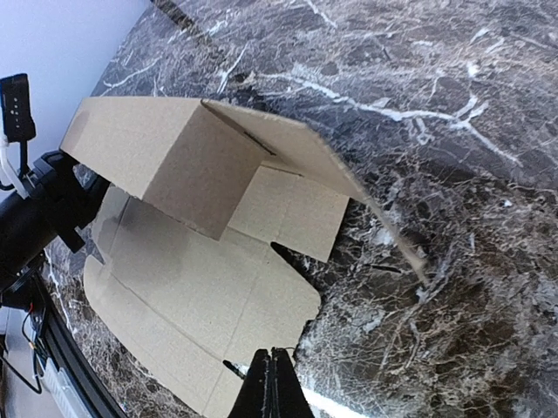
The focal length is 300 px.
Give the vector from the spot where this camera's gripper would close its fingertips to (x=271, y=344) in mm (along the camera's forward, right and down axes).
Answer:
(82, 0, 33)

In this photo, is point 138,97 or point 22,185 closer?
point 138,97

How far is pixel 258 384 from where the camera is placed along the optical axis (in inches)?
2.77

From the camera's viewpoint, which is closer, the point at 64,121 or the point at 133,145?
the point at 133,145

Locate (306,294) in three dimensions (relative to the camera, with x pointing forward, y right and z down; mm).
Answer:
(175, 21, 51)

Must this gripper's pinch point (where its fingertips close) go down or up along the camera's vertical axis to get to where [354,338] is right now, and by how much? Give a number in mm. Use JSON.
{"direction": "down", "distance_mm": 22}

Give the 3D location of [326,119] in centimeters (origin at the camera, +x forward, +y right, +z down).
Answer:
(21.3, 4.1, -6.7)

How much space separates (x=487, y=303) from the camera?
0.407ft

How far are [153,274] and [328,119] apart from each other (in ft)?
0.630

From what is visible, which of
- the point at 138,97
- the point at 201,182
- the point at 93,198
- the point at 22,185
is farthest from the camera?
the point at 93,198

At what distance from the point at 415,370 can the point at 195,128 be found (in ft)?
0.538

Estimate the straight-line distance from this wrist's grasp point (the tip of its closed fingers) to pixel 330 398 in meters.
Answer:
0.089

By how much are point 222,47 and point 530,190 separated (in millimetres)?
339

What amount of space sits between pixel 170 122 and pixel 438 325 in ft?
0.552

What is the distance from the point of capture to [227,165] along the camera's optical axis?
134 mm

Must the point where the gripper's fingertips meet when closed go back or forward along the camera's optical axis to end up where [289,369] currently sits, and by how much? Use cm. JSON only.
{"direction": "back", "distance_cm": 1.7}

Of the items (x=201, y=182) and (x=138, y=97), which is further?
(x=138, y=97)

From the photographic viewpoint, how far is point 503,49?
0.496ft

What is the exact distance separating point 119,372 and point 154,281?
0.117 m

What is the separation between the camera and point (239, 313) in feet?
0.627

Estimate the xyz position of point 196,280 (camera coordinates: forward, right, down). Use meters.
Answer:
(0.216, -0.056, 0.053)

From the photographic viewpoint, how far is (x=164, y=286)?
0.762 ft

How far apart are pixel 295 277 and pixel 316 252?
2.0 centimetres

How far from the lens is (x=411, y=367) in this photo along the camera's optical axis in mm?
134

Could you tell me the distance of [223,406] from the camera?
6.98 inches

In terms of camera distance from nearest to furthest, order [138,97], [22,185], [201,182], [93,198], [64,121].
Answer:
1. [201,182]
2. [138,97]
3. [22,185]
4. [93,198]
5. [64,121]

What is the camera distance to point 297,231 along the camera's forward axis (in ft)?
0.628
